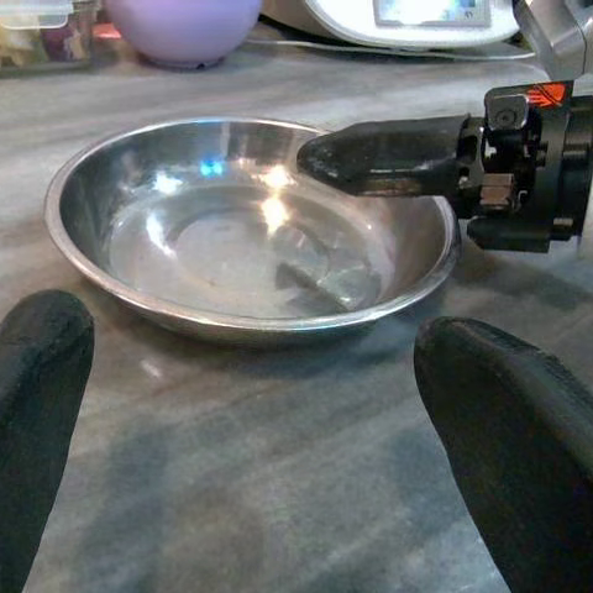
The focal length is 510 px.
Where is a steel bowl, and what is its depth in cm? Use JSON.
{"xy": [190, 216], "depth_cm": 22.4}
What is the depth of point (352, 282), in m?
0.20
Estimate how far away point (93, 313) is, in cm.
17.7
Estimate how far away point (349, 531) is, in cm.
12.4
